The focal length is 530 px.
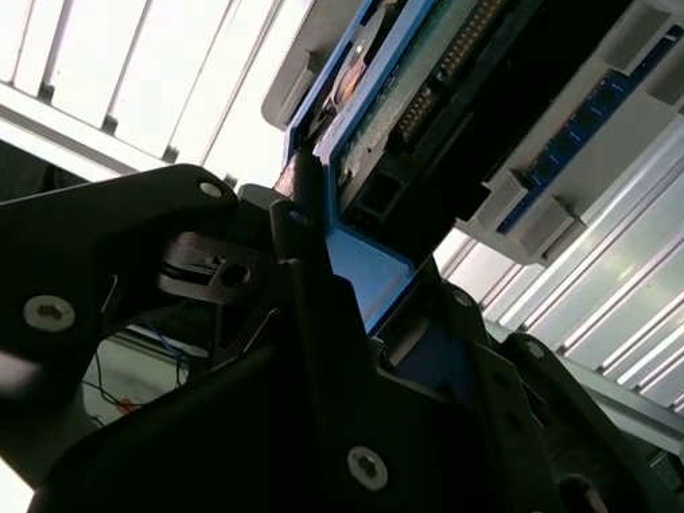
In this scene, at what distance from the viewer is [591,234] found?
359 mm

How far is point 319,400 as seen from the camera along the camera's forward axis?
72mm

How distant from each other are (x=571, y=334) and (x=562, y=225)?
118mm

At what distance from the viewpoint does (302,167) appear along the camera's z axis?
145 mm

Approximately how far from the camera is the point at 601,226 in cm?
35.6

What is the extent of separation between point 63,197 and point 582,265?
1.161 ft

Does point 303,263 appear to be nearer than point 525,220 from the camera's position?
Yes

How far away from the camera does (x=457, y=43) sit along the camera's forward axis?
4.50 inches

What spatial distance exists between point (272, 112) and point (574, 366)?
30.0 centimetres

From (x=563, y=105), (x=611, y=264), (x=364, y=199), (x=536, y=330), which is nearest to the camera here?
(x=364, y=199)

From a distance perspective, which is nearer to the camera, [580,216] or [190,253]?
[190,253]

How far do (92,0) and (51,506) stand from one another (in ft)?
0.972

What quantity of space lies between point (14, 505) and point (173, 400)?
0.021 meters

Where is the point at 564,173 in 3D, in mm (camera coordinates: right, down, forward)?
(133, -50, 325)

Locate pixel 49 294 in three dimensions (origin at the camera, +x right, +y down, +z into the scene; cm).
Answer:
(-4.0, 0.5, 7.1)

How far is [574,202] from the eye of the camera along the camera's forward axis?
337 mm

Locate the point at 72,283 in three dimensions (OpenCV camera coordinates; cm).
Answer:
(-3.9, 0.4, 7.4)

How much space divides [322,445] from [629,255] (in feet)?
1.184

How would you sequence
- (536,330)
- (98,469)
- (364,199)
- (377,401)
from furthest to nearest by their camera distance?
(536,330)
(364,199)
(377,401)
(98,469)

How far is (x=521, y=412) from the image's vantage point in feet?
0.293

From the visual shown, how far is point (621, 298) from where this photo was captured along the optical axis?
0.388 meters

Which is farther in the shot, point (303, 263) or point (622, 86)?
point (622, 86)

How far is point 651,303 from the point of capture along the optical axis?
390 millimetres
